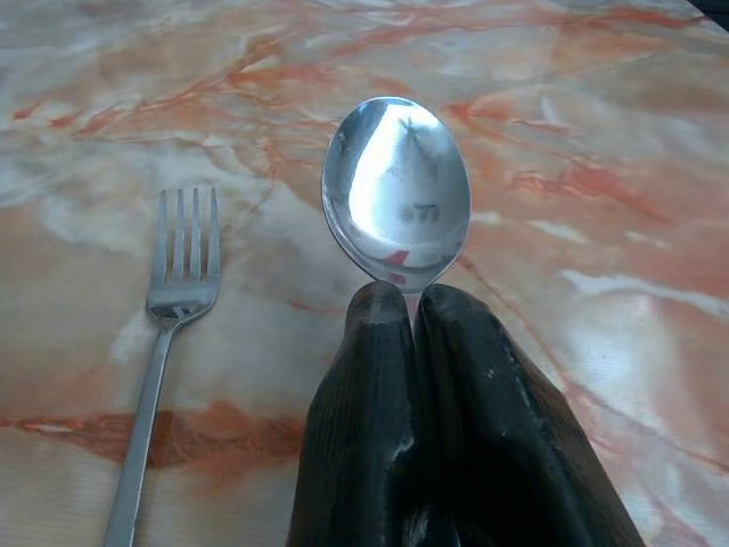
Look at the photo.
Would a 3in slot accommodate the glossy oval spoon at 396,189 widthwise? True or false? True.
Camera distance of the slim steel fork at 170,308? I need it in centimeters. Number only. 14.9
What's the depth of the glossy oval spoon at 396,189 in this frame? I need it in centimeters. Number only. 12.6
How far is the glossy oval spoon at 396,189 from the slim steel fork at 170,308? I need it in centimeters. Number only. 8.3
